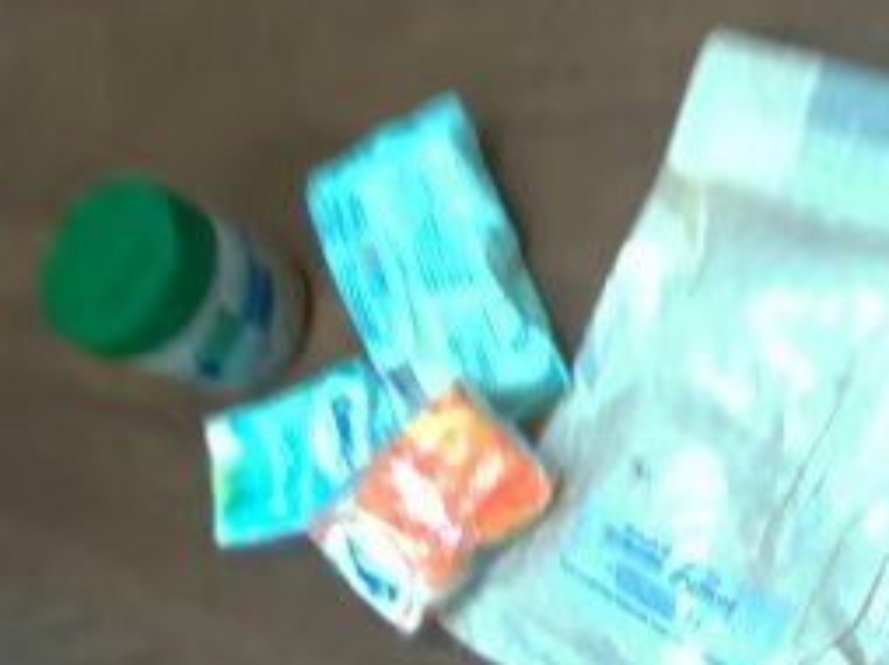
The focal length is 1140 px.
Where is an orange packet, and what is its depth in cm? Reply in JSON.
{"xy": [453, 488], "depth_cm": 36.7}
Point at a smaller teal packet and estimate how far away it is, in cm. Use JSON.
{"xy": [306, 435], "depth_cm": 42.1}
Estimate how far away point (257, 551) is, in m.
0.452
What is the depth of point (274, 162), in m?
0.507
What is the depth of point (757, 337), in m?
0.357
